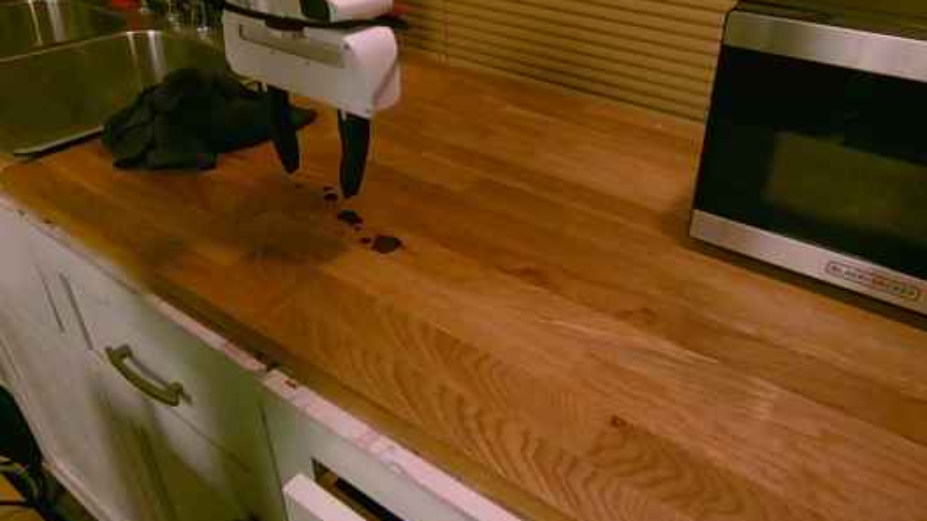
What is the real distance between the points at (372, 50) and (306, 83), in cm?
8.8
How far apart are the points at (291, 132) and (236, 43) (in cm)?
9.8
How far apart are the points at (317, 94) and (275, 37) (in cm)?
6.6
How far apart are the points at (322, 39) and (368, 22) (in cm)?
4.4
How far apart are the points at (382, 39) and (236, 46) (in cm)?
17.7
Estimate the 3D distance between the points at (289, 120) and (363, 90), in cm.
14.8
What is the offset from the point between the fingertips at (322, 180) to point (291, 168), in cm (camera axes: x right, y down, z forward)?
-3.5, -1.3, 1.5
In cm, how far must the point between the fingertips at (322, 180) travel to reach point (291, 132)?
5.7
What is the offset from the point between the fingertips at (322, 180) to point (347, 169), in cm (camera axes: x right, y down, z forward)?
3.4, -0.8, -5.0
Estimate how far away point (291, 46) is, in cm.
61.2
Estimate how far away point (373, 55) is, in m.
0.560
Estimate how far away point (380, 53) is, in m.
0.566
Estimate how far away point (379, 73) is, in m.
0.568
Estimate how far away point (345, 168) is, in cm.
64.1
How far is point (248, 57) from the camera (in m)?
0.652
